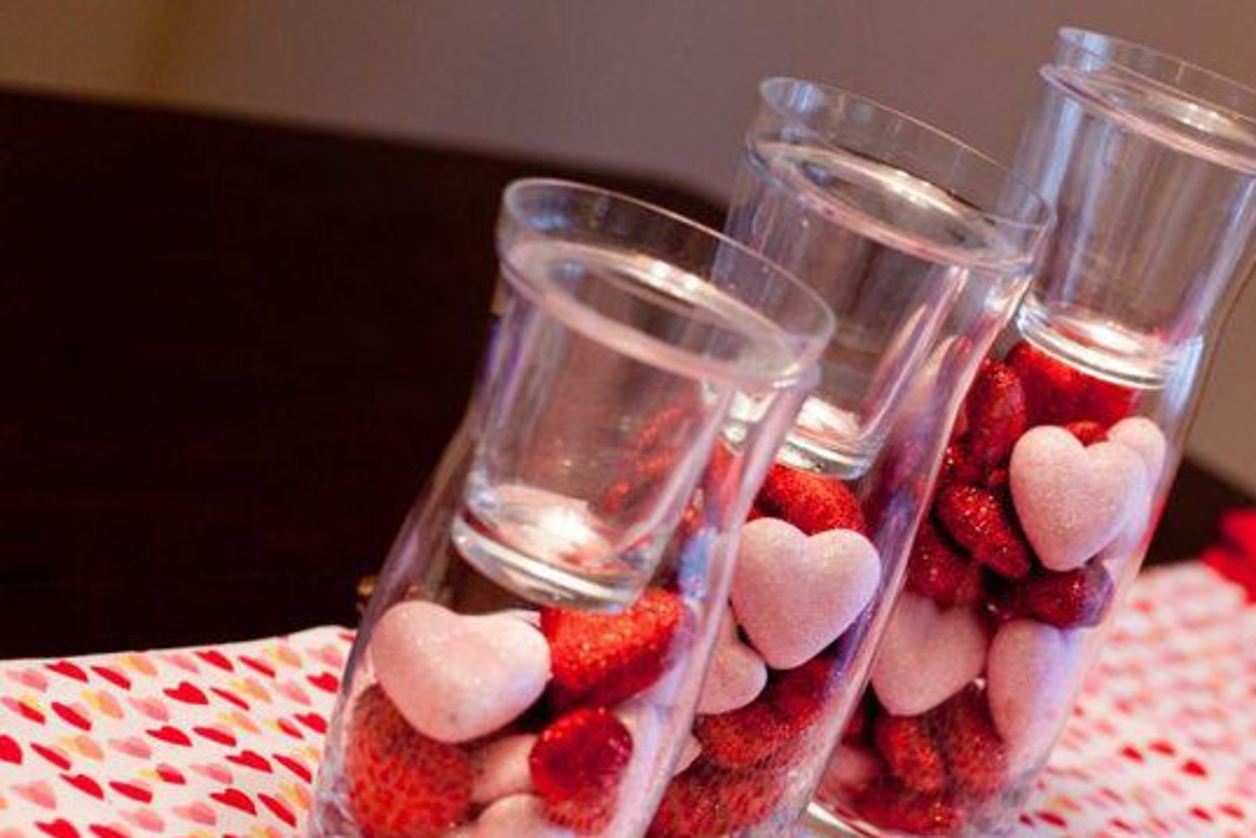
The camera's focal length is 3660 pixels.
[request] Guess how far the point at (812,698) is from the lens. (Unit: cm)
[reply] ~96.5 cm.
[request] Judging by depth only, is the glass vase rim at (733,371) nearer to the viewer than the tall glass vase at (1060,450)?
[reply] Yes.
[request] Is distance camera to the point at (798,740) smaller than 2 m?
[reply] Yes.
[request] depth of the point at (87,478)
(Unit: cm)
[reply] ~111.4 cm.
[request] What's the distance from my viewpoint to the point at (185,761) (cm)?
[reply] ~96.0 cm.
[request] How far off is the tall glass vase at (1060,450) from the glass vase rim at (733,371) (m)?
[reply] ~0.197 m.
